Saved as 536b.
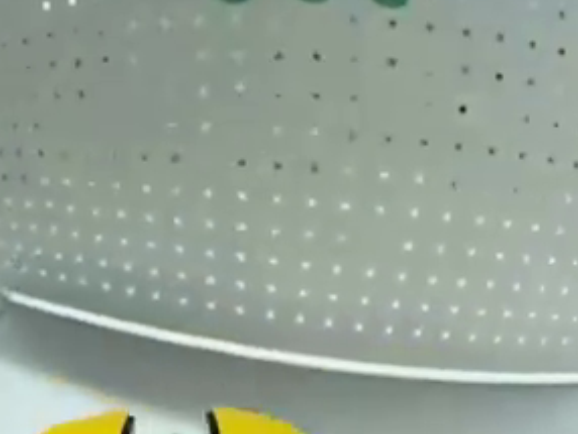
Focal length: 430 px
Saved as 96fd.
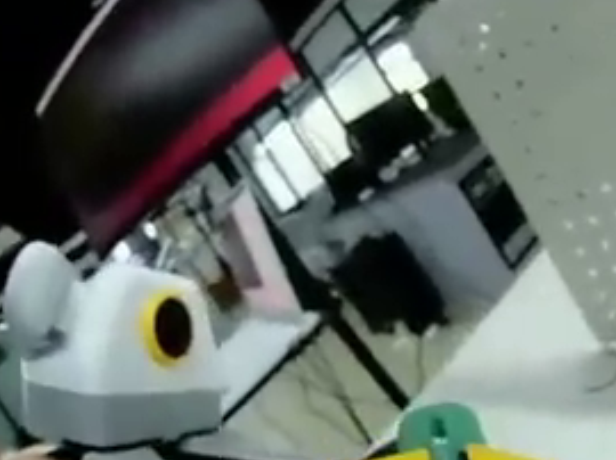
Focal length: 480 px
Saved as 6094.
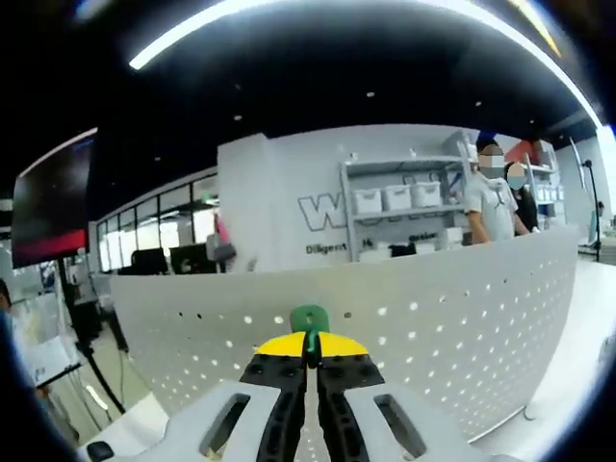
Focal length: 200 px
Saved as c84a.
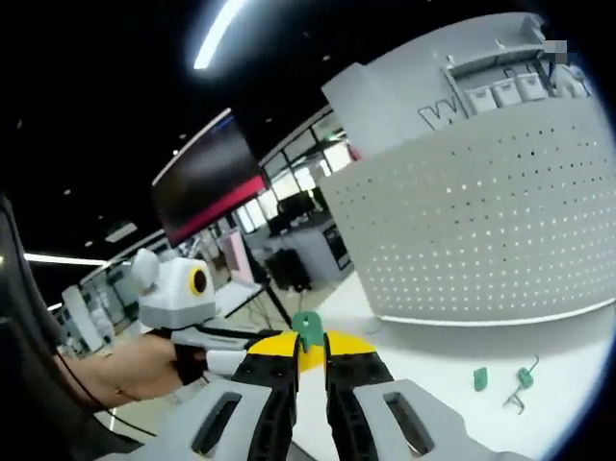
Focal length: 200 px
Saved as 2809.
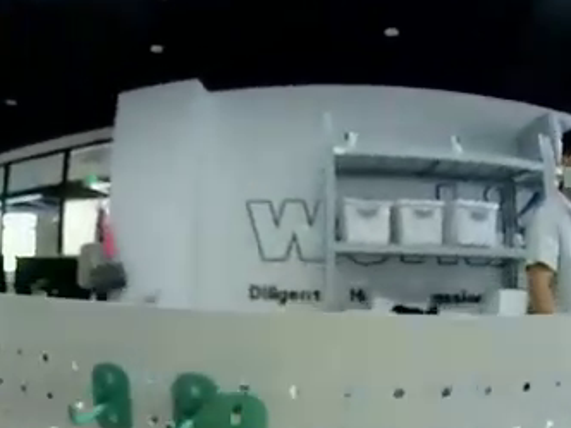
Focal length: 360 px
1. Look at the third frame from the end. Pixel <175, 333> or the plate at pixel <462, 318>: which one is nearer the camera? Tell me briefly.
The plate at pixel <462, 318> is closer.
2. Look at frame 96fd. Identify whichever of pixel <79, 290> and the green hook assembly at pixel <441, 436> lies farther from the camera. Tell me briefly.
Pixel <79, 290> is more distant.
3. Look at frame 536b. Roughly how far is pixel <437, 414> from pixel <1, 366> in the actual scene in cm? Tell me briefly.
It comes to 38.8 centimeters.
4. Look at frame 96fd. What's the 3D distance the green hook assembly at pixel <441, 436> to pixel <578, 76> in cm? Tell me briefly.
Somewhere around 28.0 centimeters.
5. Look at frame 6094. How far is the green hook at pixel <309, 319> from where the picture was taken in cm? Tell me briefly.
12.5 centimeters from the camera.
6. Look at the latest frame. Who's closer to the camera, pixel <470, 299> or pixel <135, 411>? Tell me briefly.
Pixel <135, 411> is closer to the camera.
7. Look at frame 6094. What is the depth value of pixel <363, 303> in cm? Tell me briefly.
Looks like 13.8 centimeters.
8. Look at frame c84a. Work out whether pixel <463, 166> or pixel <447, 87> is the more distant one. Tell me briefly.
Pixel <447, 87> is more distant.
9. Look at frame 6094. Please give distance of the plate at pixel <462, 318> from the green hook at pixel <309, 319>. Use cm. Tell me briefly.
13.1 centimeters
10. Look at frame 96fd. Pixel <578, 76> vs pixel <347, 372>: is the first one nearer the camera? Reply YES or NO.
YES
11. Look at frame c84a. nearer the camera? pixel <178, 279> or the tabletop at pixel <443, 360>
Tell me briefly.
I'd say pixel <178, 279>.
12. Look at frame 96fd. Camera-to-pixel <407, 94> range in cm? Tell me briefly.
About 308.7 centimeters from the camera.
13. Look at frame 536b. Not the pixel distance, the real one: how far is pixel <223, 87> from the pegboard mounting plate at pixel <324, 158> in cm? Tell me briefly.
My estimate is 8.5 centimeters.
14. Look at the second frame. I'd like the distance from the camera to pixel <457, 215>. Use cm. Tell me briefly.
Pixel <457, 215> sits about 245.4 centimeters away.
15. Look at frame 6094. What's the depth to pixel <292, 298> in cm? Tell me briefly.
Roughly 14.4 centimeters from the viewpoint.
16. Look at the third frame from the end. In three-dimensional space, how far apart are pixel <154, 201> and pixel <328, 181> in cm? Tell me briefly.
My estimate is 388.5 centimeters.
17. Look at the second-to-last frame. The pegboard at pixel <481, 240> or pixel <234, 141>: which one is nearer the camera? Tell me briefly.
Pretty sure it's the pegboard at pixel <481, 240>.
